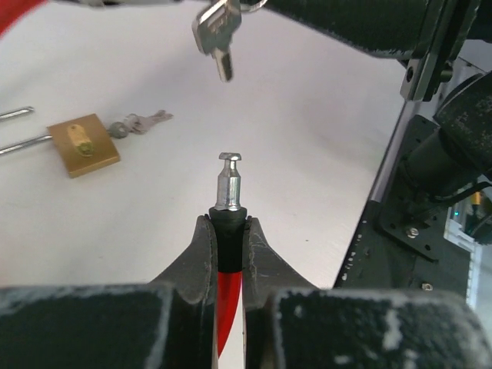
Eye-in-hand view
Could you tell me whether the small brass padlock at 82,140 would fit into a gap 8 cm wide? Answer yes or no.
Answer: yes
What depth does the camera see the key at 217,21 at?
Answer: approximately 10.8 cm
If you measured straight from the small brass padlock at 82,140 to the key at 217,21 with a ruler, what would you get?
Answer: approximately 23.0 cm
The small brass padlock at 82,140 — depth?
Answer: approximately 29.5 cm
